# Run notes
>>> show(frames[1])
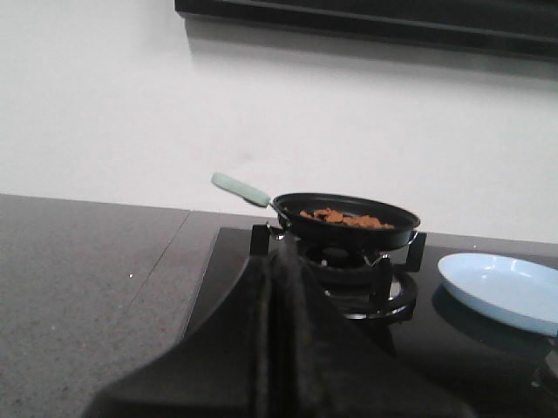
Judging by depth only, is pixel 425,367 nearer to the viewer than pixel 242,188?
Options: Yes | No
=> Yes
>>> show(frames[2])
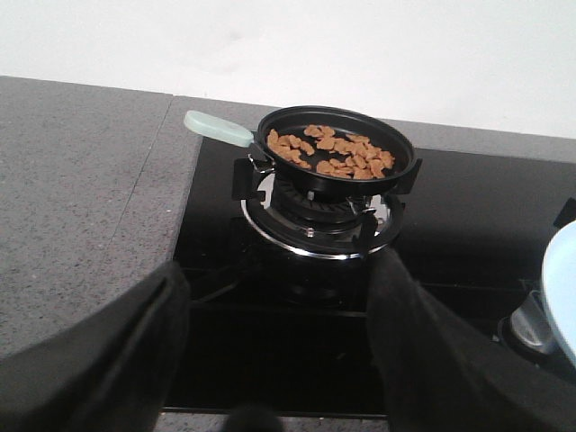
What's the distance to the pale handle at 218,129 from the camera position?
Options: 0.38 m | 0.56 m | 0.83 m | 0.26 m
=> 0.38 m
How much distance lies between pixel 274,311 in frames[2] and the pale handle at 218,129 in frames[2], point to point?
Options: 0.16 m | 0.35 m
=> 0.16 m
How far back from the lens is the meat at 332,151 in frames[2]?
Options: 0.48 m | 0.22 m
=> 0.48 m
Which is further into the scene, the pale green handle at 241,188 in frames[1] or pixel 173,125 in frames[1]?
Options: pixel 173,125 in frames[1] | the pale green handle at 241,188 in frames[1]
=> pixel 173,125 in frames[1]
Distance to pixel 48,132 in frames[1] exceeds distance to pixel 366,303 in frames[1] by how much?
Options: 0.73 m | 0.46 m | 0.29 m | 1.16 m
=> 0.29 m
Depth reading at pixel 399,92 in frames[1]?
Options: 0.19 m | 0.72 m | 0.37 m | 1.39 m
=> 0.72 m
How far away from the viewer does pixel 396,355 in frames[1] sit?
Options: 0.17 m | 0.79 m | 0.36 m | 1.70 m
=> 0.36 m
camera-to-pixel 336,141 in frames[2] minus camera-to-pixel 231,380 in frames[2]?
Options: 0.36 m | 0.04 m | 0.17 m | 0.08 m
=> 0.17 m
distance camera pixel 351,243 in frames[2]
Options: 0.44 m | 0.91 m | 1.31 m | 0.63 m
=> 0.44 m
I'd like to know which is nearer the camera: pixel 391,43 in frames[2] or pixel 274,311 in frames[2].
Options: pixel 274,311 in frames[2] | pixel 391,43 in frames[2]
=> pixel 274,311 in frames[2]
